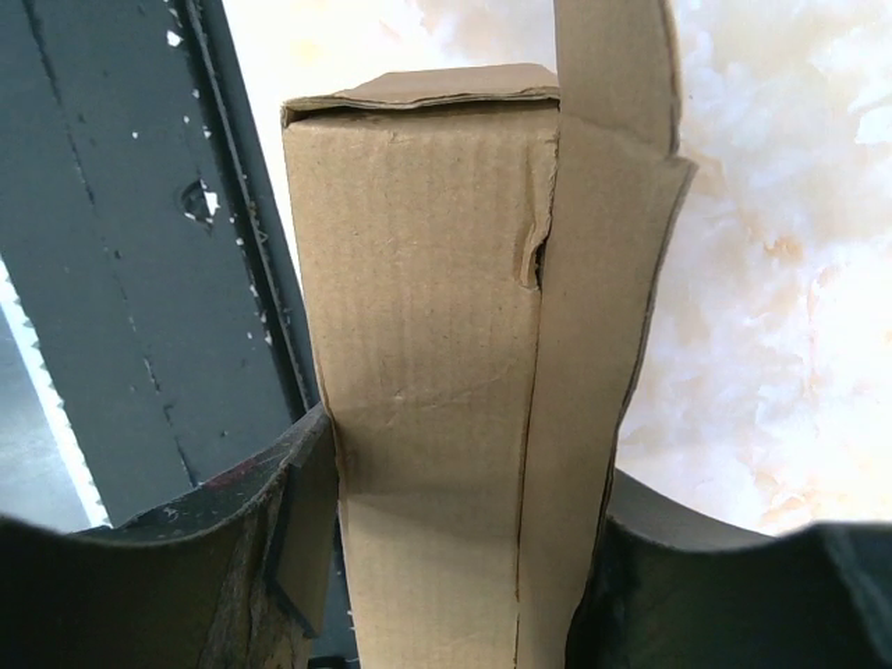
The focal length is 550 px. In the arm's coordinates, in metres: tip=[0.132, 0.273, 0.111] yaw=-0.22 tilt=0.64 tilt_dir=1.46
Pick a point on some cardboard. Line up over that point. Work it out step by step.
Cardboard: pixel (478, 386)
Where the gripper would land: (432, 413)
Offset right in the picture: about 0.012 m
Offset up in the picture: about 0.019 m
Picture right, in the arm's axes = (cos(yaw), sin(yaw)) = (cos(-0.22), sin(-0.22)) = (0.976, -0.218)
Picture up, in the arm's axes = (-sin(yaw), cos(yaw)) = (0.218, 0.976)
Move = offset right * picture right + offset up * picture up = 0.012 * (0.976, -0.218) + 0.019 * (0.218, 0.976) = (0.016, 0.016) m
Goal = tip + move = (0.132, 0.273) + (0.016, 0.016) = (0.148, 0.289) m
Distance to move = sqrt(0.016^2 + 0.016^2) = 0.023 m
Already lined up (within 0.02 m)? 0.023 >= 0.02, so no
